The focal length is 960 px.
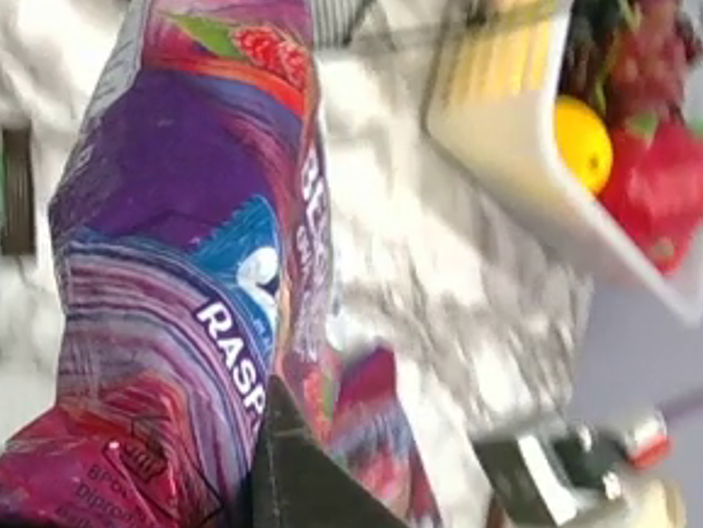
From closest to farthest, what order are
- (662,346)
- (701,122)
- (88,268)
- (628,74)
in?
(88,268)
(628,74)
(701,122)
(662,346)

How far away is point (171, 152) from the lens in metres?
0.123

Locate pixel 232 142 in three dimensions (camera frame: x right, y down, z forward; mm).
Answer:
(-16, -16, 126)

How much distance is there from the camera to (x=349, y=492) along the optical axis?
9.6 cm

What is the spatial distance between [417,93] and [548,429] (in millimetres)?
320

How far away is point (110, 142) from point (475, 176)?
55.6 centimetres

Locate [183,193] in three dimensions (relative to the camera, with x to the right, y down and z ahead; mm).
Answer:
(-21, -9, 119)

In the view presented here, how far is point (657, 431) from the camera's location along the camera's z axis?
1.265ft

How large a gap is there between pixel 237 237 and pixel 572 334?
0.778 metres

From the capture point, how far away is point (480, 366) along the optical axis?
72.7cm

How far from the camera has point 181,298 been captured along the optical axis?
0.361 ft

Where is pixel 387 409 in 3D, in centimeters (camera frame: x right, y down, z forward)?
(2.1, 8.7, 57.5)

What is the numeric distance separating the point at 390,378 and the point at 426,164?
0.155 meters

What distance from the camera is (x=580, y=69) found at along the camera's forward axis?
26.34 inches

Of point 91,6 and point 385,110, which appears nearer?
point 91,6

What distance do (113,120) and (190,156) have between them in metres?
0.015

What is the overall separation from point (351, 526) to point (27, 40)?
0.348 meters

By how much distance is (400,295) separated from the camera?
2.066 feet

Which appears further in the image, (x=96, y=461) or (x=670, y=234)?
(x=670, y=234)

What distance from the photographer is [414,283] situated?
2.111 ft

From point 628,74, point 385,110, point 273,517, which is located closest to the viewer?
point 273,517

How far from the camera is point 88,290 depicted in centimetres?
11.3

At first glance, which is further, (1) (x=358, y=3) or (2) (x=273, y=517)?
(1) (x=358, y=3)
